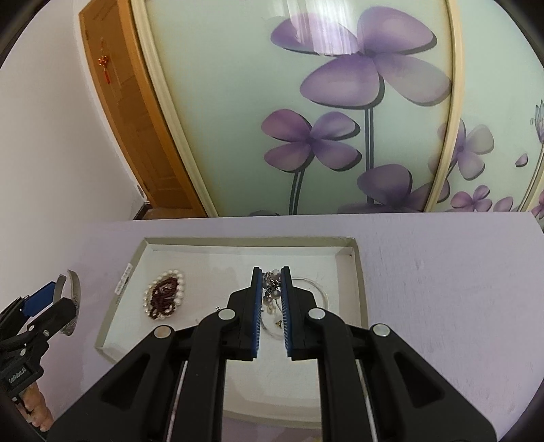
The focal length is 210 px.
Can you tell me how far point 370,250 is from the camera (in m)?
0.233

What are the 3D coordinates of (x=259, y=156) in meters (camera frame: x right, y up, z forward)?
(-0.035, 0.190, 0.604)

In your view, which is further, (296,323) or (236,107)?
(236,107)

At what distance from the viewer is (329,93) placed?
1.428ft

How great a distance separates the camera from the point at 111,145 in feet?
4.144

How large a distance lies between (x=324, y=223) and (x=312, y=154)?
35.4 centimetres

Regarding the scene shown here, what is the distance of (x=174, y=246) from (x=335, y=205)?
55.9cm

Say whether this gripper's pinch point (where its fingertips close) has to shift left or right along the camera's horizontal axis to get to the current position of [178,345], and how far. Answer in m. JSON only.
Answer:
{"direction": "left", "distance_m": 0.035}

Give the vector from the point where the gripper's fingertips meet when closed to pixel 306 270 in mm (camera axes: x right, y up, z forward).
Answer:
(38, -19, 98)

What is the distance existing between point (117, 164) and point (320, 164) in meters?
1.657

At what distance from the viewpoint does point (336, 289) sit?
0.206 metres

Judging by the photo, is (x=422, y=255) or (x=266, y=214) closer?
(x=422, y=255)

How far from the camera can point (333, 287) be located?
0.682 feet

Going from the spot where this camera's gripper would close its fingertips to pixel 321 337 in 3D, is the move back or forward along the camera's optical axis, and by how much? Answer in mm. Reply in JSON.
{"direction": "back", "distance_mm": 64}

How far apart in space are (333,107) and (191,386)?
1.855ft

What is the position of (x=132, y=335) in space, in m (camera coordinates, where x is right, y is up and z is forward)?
(-0.178, -0.146, 0.193)

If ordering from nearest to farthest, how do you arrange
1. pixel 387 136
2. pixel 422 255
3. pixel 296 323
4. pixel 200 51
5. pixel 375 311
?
pixel 296 323 < pixel 375 311 < pixel 422 255 < pixel 200 51 < pixel 387 136

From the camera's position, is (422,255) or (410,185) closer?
(422,255)

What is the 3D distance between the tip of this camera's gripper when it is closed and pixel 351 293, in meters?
0.112

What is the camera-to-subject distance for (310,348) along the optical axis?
2.45 inches

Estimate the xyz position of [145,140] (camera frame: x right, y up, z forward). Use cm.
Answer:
(-89.1, 56.4, 120.0)

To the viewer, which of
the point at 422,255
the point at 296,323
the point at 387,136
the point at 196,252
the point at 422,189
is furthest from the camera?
the point at 422,189

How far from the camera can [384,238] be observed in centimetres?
24.1

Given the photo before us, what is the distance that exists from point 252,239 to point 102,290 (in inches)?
10.95

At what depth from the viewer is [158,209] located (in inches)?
67.89

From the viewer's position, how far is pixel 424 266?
19.9cm
